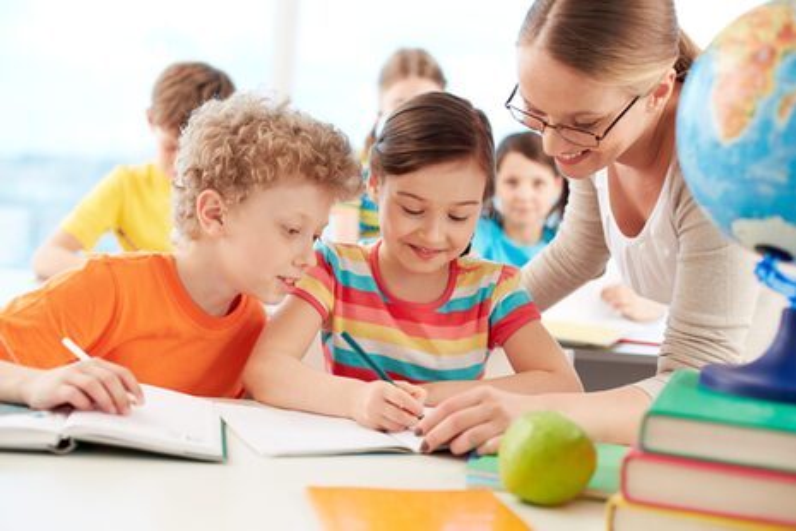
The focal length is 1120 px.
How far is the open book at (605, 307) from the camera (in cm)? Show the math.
Edge pixels: (579, 287), (655, 355)
Real size ≈ 24.5 cm
Apparent size = sqrt((655 - 579)^2 + (355 - 287)^2) = 102 px
Depth = focal length * real size / apparent size = 1120 * 24.5 / 102 = 269.0 cm
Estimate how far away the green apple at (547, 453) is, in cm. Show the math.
Edge pixels: (497, 457), (597, 457)
Real size ≈ 9.8 cm
Apparent size = 597 - 497 = 100 px
Depth = focal length * real size / apparent size = 1120 * 9.8 / 100 = 109.8 cm
